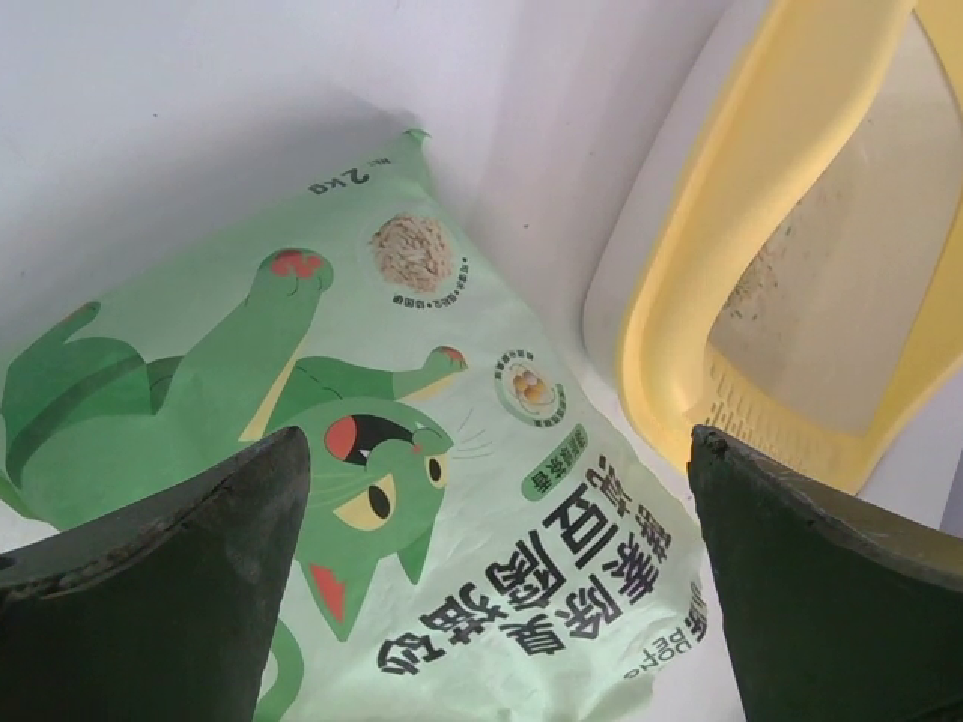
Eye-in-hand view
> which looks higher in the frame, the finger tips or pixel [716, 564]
the finger tips
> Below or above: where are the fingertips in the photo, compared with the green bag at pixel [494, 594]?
above
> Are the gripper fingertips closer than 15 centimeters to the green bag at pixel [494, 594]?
yes
